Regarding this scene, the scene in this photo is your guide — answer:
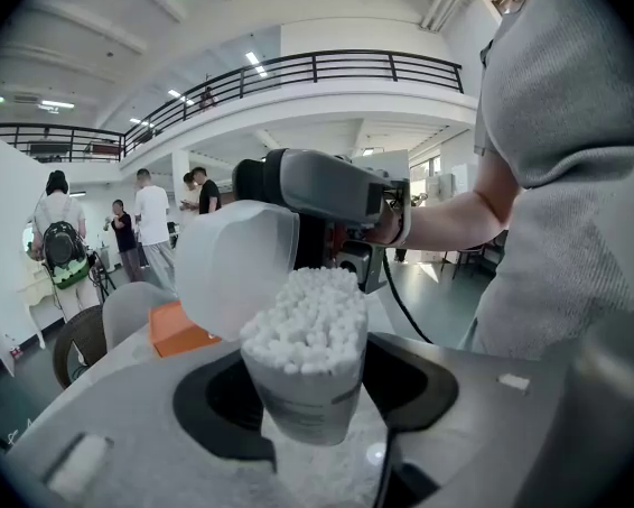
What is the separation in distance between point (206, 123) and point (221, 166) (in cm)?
231.4

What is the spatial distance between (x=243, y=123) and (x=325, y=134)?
1.840 m

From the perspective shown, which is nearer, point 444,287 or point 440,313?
point 440,313

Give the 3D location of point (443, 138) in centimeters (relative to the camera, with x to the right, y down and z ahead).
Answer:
(267.5, -242.2, 264.4)

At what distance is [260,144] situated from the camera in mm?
3458

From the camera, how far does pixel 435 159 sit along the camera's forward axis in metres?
3.582

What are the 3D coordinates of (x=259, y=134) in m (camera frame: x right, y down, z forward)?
(-1.063, -2.225, 2.629)

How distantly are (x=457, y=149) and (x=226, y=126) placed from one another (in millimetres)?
4173

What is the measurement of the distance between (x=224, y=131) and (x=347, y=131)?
7.960 feet

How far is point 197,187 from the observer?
2.303 metres

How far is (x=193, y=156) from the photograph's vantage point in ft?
10.182

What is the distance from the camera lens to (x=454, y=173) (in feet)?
7.658

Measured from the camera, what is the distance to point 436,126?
2478 millimetres

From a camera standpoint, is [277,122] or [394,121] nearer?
[277,122]

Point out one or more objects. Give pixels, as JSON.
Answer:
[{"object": "lid", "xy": [233, 267]}, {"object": "container", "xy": [302, 402]}]

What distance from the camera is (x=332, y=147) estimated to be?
13.208 feet

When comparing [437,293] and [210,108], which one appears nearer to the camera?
[437,293]

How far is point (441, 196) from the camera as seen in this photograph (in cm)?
269.9
